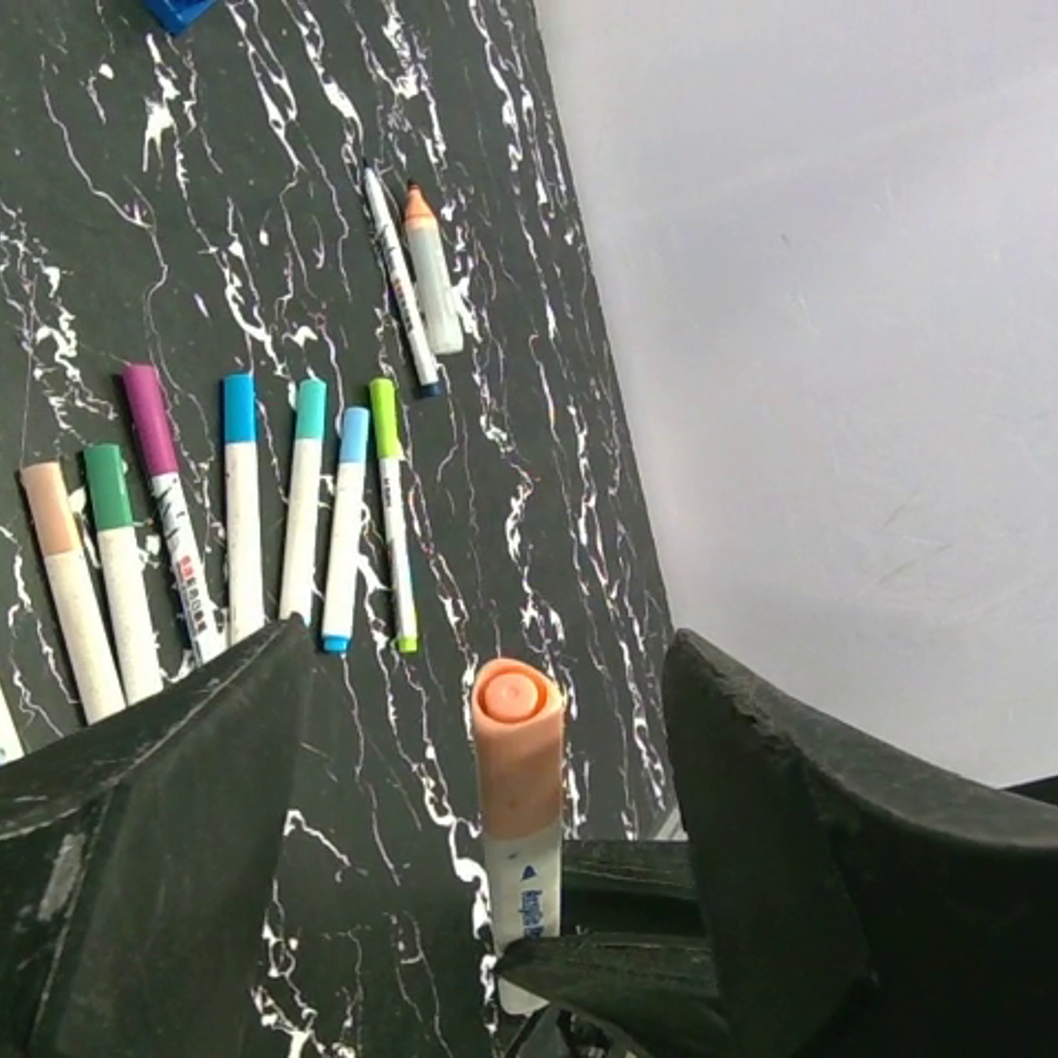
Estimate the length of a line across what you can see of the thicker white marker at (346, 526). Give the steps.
Actual size ≈ 12.0 cm
Edge pixels: (335, 653), (357, 409)
Size in pixels = √((357 - 335)² + (653 - 409)²) = 245 px
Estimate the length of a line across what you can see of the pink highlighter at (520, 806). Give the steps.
Actual size ≈ 1.2 cm
Edge pixels: (481, 806), (560, 806)
Size in pixels = 560 - 481 = 79 px
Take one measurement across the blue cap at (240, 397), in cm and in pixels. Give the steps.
Actual size ≈ 3.0 cm
Edge pixels: (240, 373), (240, 441)
Size in pixels = 441 - 373 = 68 px
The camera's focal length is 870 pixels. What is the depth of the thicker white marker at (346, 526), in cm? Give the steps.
Distance from the camera = focal length · actual size / size in pixels = 870 · 12.0 / 245 = 42.6 cm
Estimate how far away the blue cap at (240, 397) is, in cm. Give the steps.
Distance from the camera = focal length · actual size / size in pixels = 870 · 3.0 / 68 = 38.4 cm
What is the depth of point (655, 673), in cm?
73.3
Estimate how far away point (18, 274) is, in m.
0.295
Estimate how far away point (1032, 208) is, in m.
0.632
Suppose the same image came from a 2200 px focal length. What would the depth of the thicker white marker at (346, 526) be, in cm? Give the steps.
Distance from the camera = focal length · actual size / size in pixels = 2200 · 12.0 / 245 = 107.8 cm
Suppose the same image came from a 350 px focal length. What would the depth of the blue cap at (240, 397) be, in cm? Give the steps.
Distance from the camera = focal length · actual size / size in pixels = 350 · 3.0 / 68 = 15.4 cm
